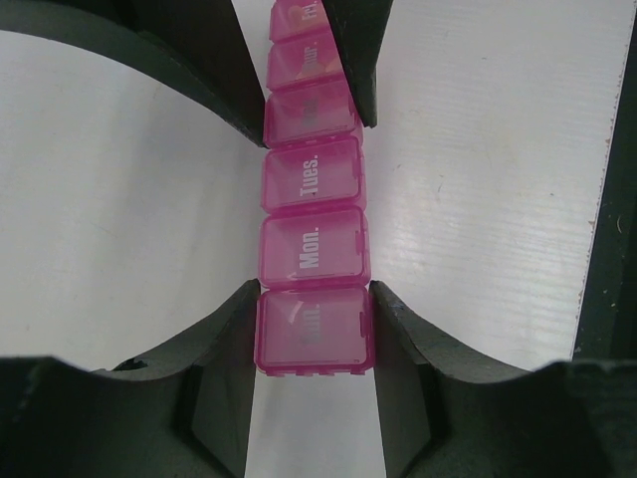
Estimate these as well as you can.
Which is the more distant of the spot at <591, 37> and the spot at <13, 156>? The spot at <13, 156>.
How far is the spot at <591, 37> located from the spot at <13, 156>? Approximately 14.3 in.
If you measured from the camera, how much farther would the spot at <143, 303> be than the spot at <453, 334>? Approximately 1.2 in.
how far away is the spot at <453, 334> from the spot at <614, 284> Approximately 3.3 in.
